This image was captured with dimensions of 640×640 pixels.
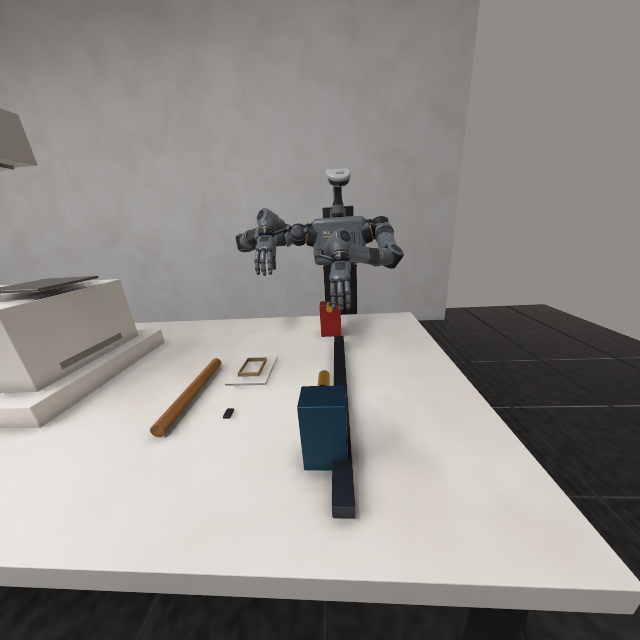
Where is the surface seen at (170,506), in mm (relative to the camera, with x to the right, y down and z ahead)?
(-244, 304, 419)

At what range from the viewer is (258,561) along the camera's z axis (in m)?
0.342

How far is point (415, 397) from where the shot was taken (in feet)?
2.091

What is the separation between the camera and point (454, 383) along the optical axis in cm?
68.1

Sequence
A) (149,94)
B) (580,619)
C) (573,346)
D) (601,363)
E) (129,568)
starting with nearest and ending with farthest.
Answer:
(129,568) < (580,619) < (601,363) < (573,346) < (149,94)

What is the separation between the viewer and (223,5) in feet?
7.639

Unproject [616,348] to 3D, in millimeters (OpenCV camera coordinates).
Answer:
(2675, 257, 2319)

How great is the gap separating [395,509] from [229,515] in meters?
0.257

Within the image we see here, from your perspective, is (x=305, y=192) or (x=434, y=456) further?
(x=305, y=192)

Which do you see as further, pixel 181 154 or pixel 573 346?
pixel 181 154

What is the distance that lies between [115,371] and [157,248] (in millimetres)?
2852

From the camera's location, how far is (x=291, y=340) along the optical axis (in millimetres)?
1005

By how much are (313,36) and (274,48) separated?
375 millimetres

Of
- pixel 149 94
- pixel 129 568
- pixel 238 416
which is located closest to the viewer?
pixel 129 568

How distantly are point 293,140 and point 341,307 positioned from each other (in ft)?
8.528

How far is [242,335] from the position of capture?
1084 mm

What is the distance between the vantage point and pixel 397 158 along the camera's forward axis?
2661mm

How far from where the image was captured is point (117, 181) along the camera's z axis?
2894 mm

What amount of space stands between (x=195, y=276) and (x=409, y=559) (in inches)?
135.91

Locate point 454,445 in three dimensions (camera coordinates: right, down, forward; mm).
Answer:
(260, 242, 496)

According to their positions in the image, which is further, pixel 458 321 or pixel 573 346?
pixel 458 321

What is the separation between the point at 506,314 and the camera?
3.264 meters

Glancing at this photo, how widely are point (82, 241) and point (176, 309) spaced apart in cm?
133.3
